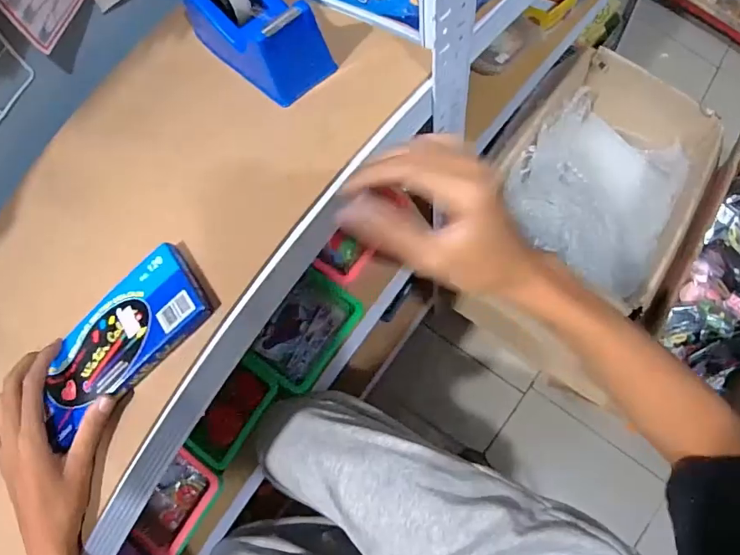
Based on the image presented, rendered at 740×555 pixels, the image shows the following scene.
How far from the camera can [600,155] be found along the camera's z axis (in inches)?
27.25

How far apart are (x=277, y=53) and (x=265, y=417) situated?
0.389 metres

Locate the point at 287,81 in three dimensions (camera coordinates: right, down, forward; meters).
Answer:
(-0.068, -0.157, 0.390)

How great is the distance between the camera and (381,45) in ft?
1.352

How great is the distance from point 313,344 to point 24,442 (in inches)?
14.29

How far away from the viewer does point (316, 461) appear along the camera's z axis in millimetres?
499

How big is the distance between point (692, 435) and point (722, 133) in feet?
1.620

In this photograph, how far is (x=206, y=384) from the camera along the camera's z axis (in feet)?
1.205

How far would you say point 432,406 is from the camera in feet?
3.486

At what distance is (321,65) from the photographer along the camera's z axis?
15.71 inches

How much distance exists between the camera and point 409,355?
1091mm

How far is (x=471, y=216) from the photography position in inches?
11.93

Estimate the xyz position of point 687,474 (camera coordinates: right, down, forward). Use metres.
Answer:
(0.218, 0.132, 0.288)

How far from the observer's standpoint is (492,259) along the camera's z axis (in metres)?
0.308

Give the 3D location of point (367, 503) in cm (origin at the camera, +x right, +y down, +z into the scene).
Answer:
(-0.6, 21.6, 46.3)
